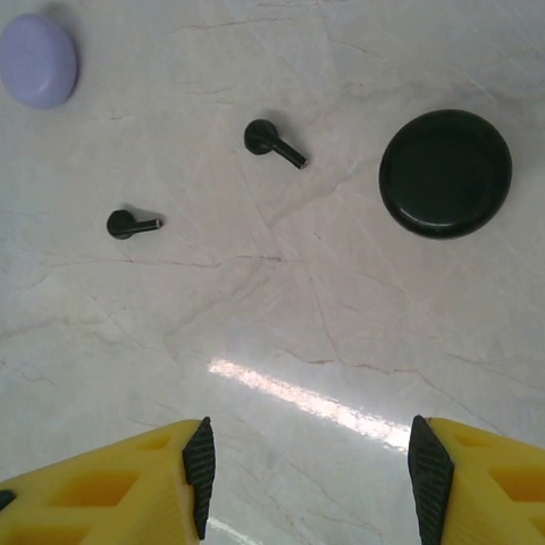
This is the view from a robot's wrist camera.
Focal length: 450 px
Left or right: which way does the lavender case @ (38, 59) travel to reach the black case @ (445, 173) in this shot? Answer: right
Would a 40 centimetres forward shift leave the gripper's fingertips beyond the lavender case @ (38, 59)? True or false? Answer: true
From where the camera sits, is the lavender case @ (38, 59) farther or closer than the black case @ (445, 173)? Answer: farther
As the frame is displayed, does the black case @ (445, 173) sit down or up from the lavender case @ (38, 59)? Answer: down
